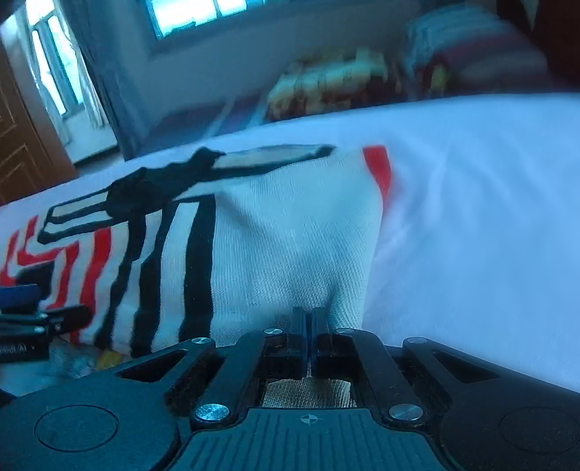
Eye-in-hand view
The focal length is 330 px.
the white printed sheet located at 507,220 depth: 18 cm.
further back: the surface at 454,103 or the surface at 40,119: The surface at 40,119.
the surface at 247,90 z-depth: 165 cm.
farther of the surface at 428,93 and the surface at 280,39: The surface at 280,39.
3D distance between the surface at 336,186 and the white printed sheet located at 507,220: 13 cm.
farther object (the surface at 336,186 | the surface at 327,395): The surface at 336,186.
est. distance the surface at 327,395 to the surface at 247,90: 176 cm.
